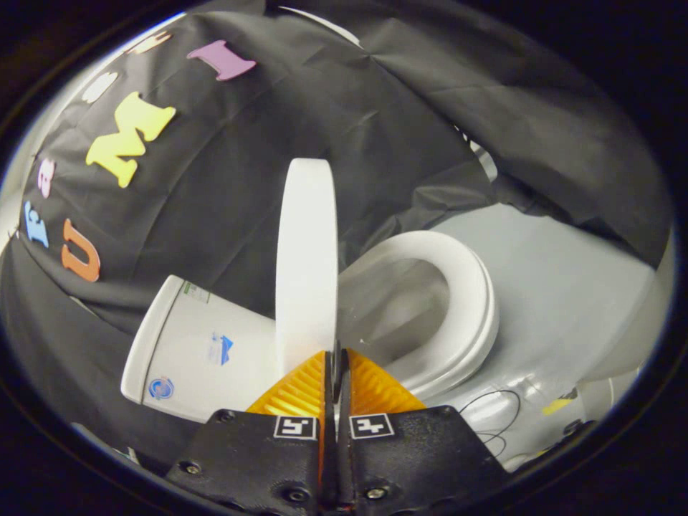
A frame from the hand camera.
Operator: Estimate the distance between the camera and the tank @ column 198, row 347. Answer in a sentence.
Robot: I'd estimate 355 mm.
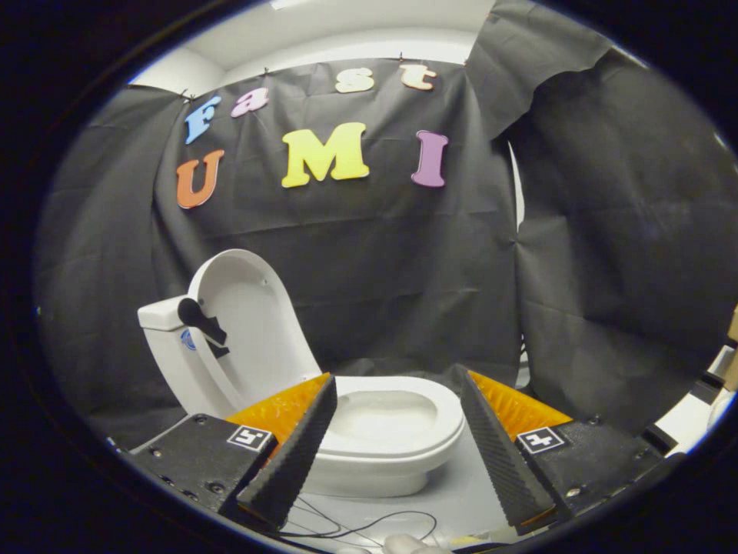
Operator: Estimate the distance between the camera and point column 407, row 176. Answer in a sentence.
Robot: I'd estimate 1001 mm.
